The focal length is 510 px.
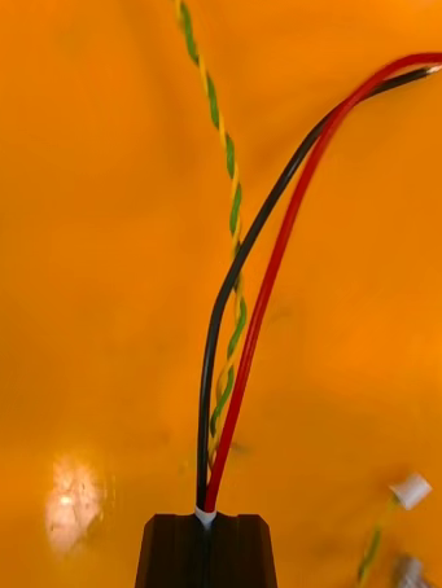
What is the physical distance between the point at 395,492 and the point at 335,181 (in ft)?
0.270

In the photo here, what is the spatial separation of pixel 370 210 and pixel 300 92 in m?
0.029

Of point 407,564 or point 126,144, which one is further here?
point 407,564

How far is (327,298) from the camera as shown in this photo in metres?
0.115

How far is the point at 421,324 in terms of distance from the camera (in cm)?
11.9

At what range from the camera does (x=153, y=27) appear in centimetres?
9.5

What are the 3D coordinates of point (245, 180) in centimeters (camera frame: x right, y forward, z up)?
(0.5, 10.5, 2.3)

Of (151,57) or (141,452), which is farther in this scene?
(141,452)

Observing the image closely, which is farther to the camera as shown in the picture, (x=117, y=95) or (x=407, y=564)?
(x=407, y=564)

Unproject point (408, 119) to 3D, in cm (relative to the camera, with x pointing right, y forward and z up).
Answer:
(3.8, 10.4, 3.6)

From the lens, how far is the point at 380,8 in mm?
97

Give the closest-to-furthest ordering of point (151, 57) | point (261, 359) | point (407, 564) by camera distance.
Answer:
point (151, 57) < point (261, 359) < point (407, 564)

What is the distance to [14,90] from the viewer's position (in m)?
0.096

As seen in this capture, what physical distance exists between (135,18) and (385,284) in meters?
0.075

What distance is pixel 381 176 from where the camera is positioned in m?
0.107

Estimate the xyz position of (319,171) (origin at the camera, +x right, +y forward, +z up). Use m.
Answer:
(0.020, 0.106, 0.025)

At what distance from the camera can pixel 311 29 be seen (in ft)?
0.318

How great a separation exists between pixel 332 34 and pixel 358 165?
26 millimetres

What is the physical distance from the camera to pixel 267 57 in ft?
0.321

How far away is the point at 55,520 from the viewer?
0.420 feet

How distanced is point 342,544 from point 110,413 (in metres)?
0.072

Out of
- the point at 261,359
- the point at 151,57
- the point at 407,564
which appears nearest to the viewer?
the point at 151,57

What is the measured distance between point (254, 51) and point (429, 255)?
0.188 ft
